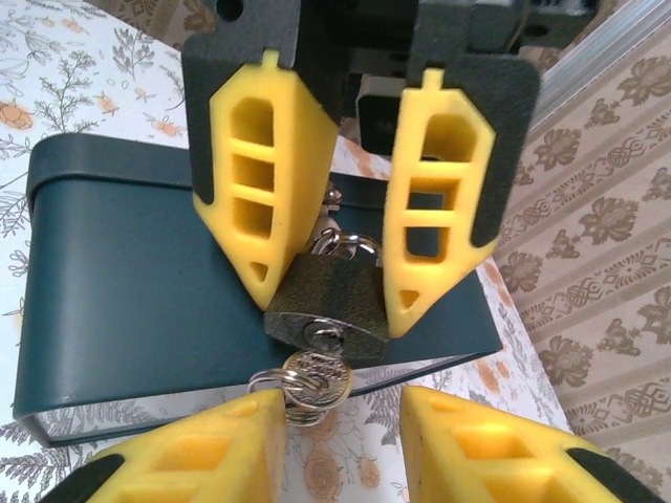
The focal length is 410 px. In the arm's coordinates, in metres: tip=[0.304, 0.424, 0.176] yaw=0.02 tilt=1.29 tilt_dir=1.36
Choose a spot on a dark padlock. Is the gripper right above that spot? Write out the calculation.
Dark padlock: pixel (326, 298)
Going straight down, the gripper lands at: (312, 424)
Offset right in the image ~ -0.011 m (as if seen from straight overhead; perspective puts the point's pixel right of the landing spot)
Offset up in the image ~ 0.022 m
Image right, in the arm's axes = (cos(yaw), sin(yaw)) = (cos(0.02), sin(0.02)) = (1.000, 0.020)
Image up, in the arm's axes = (-sin(yaw), cos(yaw)) = (-0.020, 1.000)
Move = offset right * image right + offset up * image up = -0.011 * (1.000, 0.020) + 0.022 * (-0.020, 1.000) = (-0.011, 0.022) m
Target = tip + move = (0.304, 0.424) + (-0.011, 0.022) = (0.293, 0.446) m
Length of the move = sqrt((-0.011)**2 + 0.022**2) = 0.025 m
Lined up (within 0.02 m)? 0.025 >= 0.02, so no
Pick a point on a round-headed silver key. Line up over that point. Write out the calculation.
Round-headed silver key: pixel (318, 374)
Going straight down, the gripper lands at: (312, 424)
Offset right in the image ~ -0.002 m
Offset up in the image ~ 0.011 m
Image right, in the arm's axes = (cos(yaw), sin(yaw)) = (cos(0.02), sin(0.02)) = (1.000, 0.020)
Image up, in the arm's axes = (-sin(yaw), cos(yaw)) = (-0.020, 1.000)
Move = offset right * image right + offset up * image up = -0.002 * (1.000, 0.020) + 0.011 * (-0.020, 1.000) = (-0.002, 0.011) m
Target = tip + move = (0.304, 0.424) + (-0.002, 0.011) = (0.302, 0.435) m
Length of the move = sqrt((-0.002)**2 + 0.011**2) = 0.011 m
Lined up before the move (within 0.02 m)? 0.011 < 0.02, so yes
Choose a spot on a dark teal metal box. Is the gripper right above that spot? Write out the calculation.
Dark teal metal box: pixel (126, 262)
Going straight down, the gripper lands at: (312, 424)
Offset right in the image ~ -0.053 m
Offset up in the image ~ 0.033 m
Image right, in the arm's axes = (cos(yaw), sin(yaw)) = (cos(0.02), sin(0.02)) = (1.000, 0.020)
Image up, in the arm's axes = (-sin(yaw), cos(yaw)) = (-0.020, 1.000)
Move = offset right * image right + offset up * image up = -0.053 * (1.000, 0.020) + 0.033 * (-0.020, 1.000) = (-0.054, 0.032) m
Target = tip + move = (0.304, 0.424) + (-0.054, 0.032) = (0.250, 0.456) m
Length of the move = sqrt((-0.054)**2 + 0.032**2) = 0.063 m
Lined up (within 0.02 m)? 0.063 >= 0.02, so no
